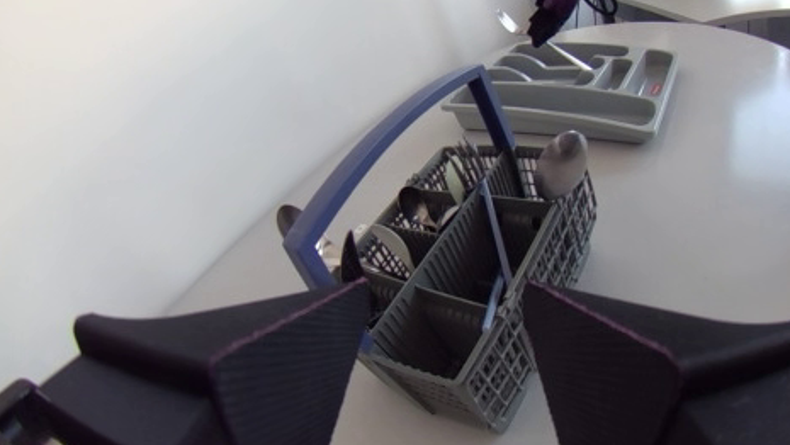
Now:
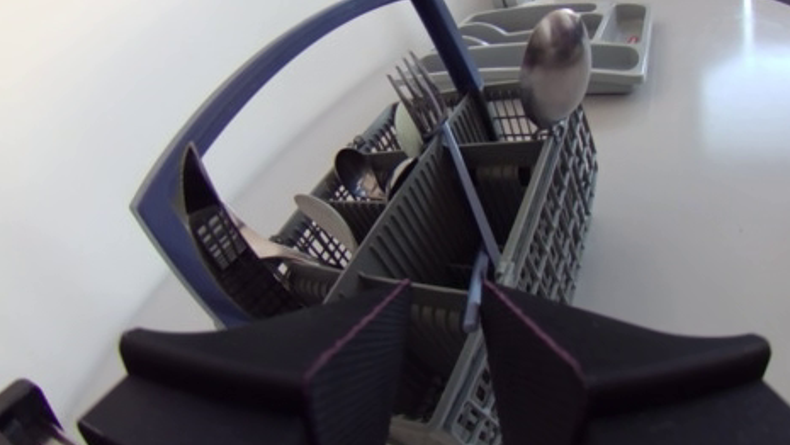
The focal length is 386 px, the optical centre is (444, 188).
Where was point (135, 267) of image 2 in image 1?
[192, 247]
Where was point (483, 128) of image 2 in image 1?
[512, 178]
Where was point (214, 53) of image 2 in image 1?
[278, 61]
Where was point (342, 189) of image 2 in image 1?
[401, 216]
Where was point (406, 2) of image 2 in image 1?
[456, 19]
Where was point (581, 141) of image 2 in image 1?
[582, 202]
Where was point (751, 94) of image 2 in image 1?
[749, 155]
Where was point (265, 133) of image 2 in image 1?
[320, 136]
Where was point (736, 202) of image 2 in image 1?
[708, 255]
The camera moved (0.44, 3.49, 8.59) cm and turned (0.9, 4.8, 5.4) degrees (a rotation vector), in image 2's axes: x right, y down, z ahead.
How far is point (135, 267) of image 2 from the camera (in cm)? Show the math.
Match in image 1: (192, 247)
Lens distortion: too large to triangulate
Depth ≈ 47.5 cm
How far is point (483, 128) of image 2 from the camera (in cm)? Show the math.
Match in image 1: (512, 178)
Lens distortion: small
Corrected for the turn = (512, 178) rotated by (-0.9, -4.8, -5.4) degrees = (478, 179)
Parallax in y = 179 − 128 = 51 px
Pixels from centre = 179 − 188 = -9 px
Depth = (focal length × move down − pixels from centre × move ahead) / parallax = (386 × 3.49 − (-9) × 8.59) / 51 = (1347.14 − (-77.31)) / 51 = 1424.45 / 51 = 27.9 cm
